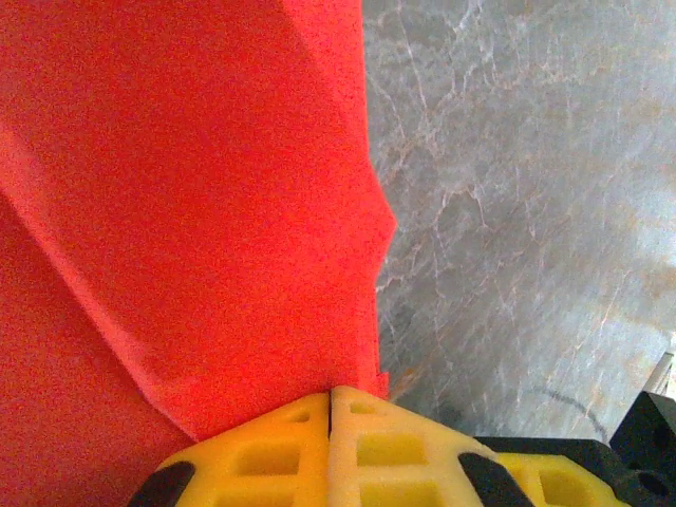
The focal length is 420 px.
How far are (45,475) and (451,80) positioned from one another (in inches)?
4.35

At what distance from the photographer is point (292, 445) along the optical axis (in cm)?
6.9

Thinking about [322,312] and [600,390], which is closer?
[322,312]

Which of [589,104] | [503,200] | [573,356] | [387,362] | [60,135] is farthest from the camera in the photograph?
[573,356]

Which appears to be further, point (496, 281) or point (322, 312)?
point (496, 281)

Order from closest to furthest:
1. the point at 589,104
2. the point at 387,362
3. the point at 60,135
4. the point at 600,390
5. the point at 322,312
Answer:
the point at 60,135
the point at 322,312
the point at 387,362
the point at 589,104
the point at 600,390

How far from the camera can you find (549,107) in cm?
14.4

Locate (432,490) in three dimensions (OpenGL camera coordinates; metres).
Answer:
(0.014, -0.033, -0.058)

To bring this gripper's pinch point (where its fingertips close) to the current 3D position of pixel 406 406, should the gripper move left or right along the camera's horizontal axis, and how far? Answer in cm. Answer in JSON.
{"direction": "right", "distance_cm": 2.0}

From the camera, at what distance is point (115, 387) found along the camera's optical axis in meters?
0.060

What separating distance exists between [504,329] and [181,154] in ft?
0.445

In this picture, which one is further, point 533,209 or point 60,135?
point 533,209

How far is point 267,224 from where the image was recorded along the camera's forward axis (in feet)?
0.229

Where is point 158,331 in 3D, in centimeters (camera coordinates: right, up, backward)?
(-2.6, -1.1, -6.1)

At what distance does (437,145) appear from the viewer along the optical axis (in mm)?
104

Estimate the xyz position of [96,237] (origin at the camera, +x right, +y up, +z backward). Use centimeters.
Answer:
(-3.0, 0.2, -5.3)

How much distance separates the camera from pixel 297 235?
7.5 centimetres

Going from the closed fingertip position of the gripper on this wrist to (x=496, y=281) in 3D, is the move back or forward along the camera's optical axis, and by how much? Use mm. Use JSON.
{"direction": "forward", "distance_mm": 49}

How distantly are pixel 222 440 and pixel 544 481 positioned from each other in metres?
0.080

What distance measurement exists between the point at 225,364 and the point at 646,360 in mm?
487

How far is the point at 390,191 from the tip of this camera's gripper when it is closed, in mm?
50

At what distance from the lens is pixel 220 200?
0.063m

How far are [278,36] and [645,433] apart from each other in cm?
14.3

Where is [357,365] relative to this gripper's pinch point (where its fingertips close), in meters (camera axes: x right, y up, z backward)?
(0.004, 0.009, -0.001)

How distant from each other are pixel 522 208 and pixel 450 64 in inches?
2.55

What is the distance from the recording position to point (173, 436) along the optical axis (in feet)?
0.223

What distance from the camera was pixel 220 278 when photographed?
0.066 metres
